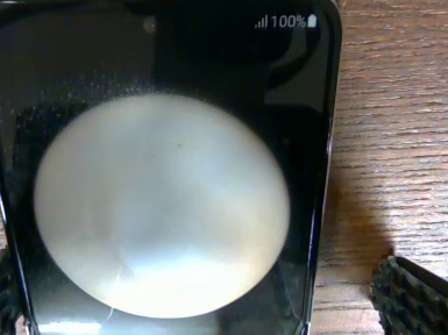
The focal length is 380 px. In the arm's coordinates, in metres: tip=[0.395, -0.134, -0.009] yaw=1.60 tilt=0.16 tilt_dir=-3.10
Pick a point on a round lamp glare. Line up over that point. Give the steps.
Round lamp glare: pixel (161, 204)
Where the gripper would land: (205, 274)
Gap right in the picture ≈ -0.009 m
Gap up in the picture ≈ 0.025 m
Picture right, in the arm's axes = (cos(yaw), sin(yaw)) = (cos(1.60), sin(1.60)) = (-0.029, 1.000)
Picture up, in the arm's axes = (-sin(yaw), cos(yaw)) = (-1.000, -0.029)
Move = gap right × picture right + gap up × picture up = -0.009 × (-0.029, 1.000) + 0.025 × (-1.000, -0.029) = (-0.025, -0.010) m
Goal = tip + move = (0.395, -0.134) + (-0.025, -0.010) = (0.370, -0.144) m
Distance to move = √((-0.025)² + (-0.010)²) = 0.027 m
Lined up before the move (within 0.02 m)? 0.027 ≥ 0.02, so no
